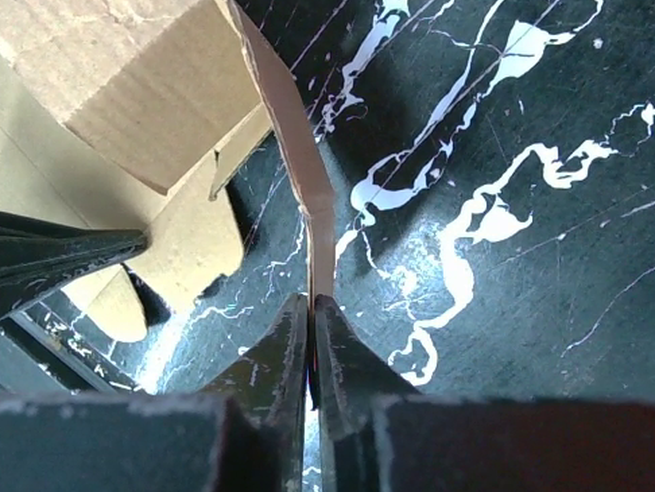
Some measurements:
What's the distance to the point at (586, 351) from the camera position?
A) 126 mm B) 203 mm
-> B
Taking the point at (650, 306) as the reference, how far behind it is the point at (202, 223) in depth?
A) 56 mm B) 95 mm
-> A
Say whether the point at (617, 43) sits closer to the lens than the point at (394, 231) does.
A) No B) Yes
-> B
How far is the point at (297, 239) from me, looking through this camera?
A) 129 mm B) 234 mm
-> B
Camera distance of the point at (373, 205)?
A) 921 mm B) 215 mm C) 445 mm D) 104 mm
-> B
